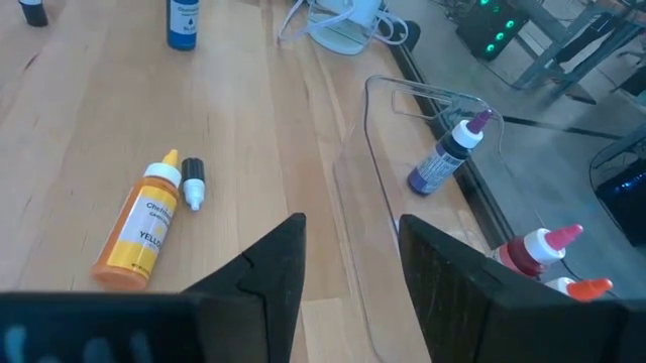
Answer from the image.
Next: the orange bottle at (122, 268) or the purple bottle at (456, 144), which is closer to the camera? orange bottle
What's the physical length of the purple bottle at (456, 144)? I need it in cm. 12
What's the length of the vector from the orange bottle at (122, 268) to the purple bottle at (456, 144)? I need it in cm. 31
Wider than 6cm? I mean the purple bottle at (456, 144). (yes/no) no
